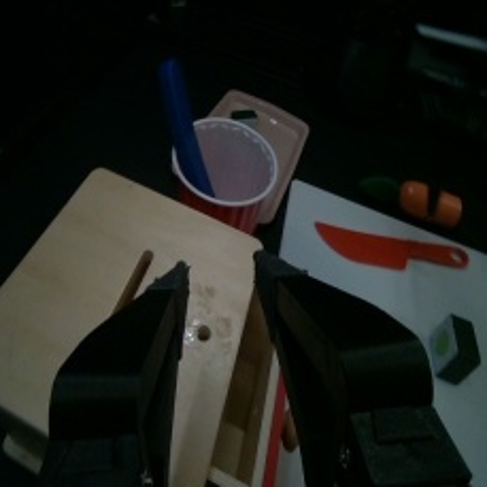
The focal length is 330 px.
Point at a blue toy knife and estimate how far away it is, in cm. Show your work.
Pixel: (181, 113)
Opposite edges: (171, 132), (192, 127)
Size in pixels = √((192 - 171)² + (132 - 127)²) = 22 px
Physical size ≈ 1.9 cm
Depth = focal length · physical size / size in pixels = 330 · 1.9 / 22 = 28.5 cm
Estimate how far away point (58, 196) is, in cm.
38.9
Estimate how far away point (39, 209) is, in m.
0.375
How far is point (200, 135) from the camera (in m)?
0.331
